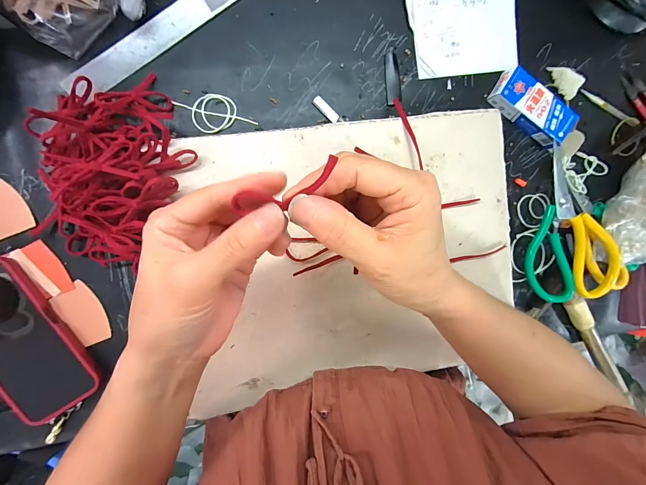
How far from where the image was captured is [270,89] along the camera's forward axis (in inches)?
12.99

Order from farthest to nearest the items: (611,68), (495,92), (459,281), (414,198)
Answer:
1. (611,68)
2. (495,92)
3. (459,281)
4. (414,198)

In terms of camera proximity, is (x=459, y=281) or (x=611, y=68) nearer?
(x=459, y=281)

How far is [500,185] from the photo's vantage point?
351mm

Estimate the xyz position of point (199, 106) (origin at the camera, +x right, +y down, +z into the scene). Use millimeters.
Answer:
(-133, -147, 320)

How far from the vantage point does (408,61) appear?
1.147 ft

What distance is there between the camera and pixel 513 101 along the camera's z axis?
34.8 cm

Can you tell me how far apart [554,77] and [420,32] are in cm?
18.5

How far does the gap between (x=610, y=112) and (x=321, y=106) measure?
389 mm

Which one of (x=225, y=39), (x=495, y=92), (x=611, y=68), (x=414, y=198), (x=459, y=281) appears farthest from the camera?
(x=611, y=68)

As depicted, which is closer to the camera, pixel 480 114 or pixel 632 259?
pixel 480 114

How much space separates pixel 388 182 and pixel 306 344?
0.785 ft

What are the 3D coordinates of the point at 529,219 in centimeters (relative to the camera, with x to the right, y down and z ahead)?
(27.1, -3.0, 38.7)

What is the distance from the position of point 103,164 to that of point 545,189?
0.490m

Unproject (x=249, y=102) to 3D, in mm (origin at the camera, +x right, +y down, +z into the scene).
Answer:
(-81, -156, 328)

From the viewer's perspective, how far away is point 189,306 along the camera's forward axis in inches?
5.73

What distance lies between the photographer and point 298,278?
32.3cm

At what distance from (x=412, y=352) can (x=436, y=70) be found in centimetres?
33.7

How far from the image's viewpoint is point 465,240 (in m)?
0.349

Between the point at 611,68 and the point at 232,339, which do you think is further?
the point at 611,68

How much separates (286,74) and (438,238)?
272mm

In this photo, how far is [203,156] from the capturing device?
0.980 feet

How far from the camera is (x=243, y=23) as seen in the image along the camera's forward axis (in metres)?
0.320
